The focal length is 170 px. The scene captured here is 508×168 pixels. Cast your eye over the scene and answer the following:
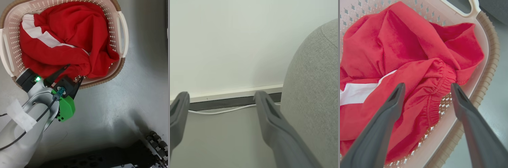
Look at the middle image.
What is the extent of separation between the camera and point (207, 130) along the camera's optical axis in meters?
0.463

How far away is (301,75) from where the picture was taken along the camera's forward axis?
249 millimetres

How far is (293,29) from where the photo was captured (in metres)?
0.419

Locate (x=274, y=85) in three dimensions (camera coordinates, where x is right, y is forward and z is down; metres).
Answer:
(0.057, 0.516, 0.005)

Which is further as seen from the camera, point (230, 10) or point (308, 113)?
point (230, 10)

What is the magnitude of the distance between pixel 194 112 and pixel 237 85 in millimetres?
161

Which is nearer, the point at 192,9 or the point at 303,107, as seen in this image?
the point at 303,107

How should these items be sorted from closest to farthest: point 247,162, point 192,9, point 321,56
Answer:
1. point 321,56
2. point 192,9
3. point 247,162

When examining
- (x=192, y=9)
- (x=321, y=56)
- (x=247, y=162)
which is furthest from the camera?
(x=247, y=162)

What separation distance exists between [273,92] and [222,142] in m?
0.204

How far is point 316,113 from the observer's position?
207mm

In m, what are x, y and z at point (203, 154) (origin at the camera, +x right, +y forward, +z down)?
(-0.124, 0.412, 0.178)

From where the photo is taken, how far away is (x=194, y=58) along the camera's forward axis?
16.53 inches

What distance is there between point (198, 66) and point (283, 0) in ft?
0.828

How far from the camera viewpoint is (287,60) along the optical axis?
0.472m

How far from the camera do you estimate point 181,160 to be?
39.6 centimetres

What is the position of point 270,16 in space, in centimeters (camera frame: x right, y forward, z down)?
(3.6, 38.9, -15.0)

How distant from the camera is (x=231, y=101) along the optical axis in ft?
1.707

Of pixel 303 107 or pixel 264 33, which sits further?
pixel 264 33

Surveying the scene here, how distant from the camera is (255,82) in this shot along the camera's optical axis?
0.503 metres

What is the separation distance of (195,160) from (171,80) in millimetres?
227

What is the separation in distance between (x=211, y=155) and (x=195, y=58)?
0.821 ft
